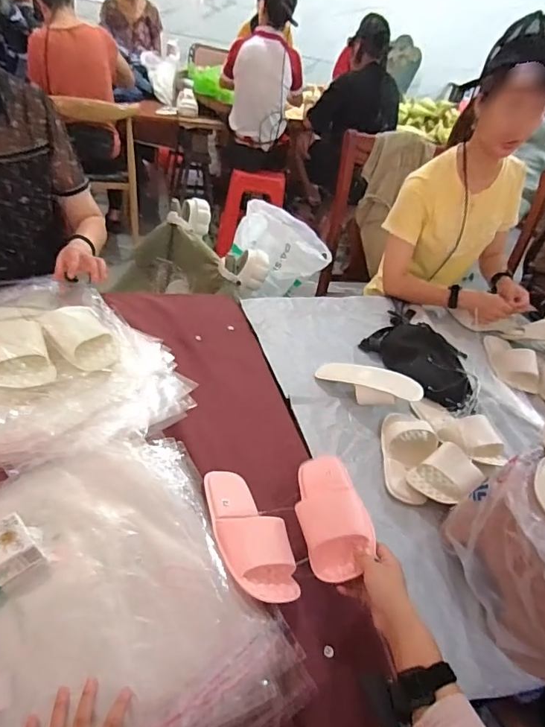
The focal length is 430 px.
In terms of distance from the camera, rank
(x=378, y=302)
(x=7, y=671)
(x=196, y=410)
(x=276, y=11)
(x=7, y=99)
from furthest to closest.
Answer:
(x=276, y=11) → (x=378, y=302) → (x=7, y=99) → (x=196, y=410) → (x=7, y=671)

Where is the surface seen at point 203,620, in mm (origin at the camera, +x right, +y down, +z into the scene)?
(-87, 324, 491)

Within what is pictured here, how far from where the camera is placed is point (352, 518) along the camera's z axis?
0.60 m

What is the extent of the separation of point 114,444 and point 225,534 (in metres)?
0.23

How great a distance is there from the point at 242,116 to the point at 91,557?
2.14 m

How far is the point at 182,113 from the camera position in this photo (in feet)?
7.82

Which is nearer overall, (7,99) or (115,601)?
(115,601)

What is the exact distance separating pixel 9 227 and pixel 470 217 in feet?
3.73

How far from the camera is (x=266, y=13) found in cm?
209.4

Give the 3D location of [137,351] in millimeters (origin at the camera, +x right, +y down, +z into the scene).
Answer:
(-269, -14, 849)

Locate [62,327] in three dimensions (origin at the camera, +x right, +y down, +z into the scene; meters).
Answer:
(-0.394, -0.060, 0.800)

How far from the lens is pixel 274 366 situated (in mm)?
973

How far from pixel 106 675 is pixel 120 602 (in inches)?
3.22

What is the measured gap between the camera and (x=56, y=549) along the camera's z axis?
20.94 inches

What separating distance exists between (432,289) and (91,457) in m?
0.97

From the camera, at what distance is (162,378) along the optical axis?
33.07 inches

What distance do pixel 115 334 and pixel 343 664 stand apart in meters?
0.69

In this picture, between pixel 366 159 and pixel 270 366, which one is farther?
pixel 366 159

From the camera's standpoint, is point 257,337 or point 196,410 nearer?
point 196,410

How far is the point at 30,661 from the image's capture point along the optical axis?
0.43 m

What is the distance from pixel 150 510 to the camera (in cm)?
57.9

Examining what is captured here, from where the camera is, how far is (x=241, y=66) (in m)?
2.13

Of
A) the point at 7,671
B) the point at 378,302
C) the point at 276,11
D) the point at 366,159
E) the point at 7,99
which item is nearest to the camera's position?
the point at 7,671
